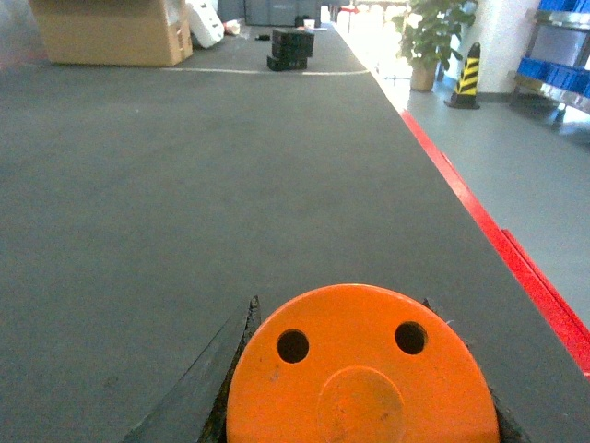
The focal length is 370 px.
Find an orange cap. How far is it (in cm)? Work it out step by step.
Location: (359, 370)
Edges: (237, 363), (477, 363)
Span in pixels = 477 - 237 = 240 px
Physical span ≈ 4.3 cm
Distance from the camera = focal length × physical span / span in pixels = 370 × 4.3 / 240 = 6.6 cm
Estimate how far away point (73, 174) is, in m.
0.61
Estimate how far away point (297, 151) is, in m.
0.73
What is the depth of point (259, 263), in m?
0.43
